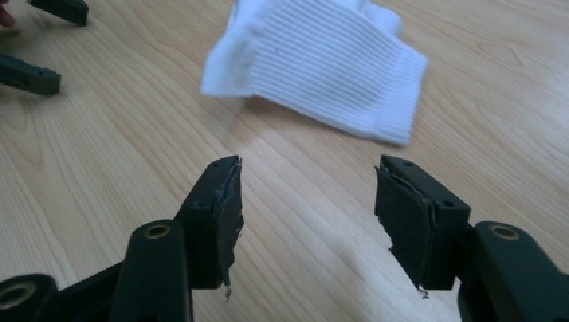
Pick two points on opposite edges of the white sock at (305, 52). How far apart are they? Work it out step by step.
True size ≈ 12.5 cm
Edges: (227, 31), (419, 84)
Apparent size = sqrt((419 - 227)^2 + (84 - 31)^2) = 199 px
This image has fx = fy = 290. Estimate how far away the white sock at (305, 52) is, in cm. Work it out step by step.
Distance = focal length * true size / apparent size = 290 * 12.5 / 199 = 18.2 cm
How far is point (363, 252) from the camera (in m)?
0.15
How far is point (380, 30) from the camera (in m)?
0.19
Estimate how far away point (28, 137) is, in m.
0.21
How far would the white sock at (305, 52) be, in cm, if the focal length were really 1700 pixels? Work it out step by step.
Distance = focal length * true size / apparent size = 1700 * 12.5 / 199 = 106.8 cm
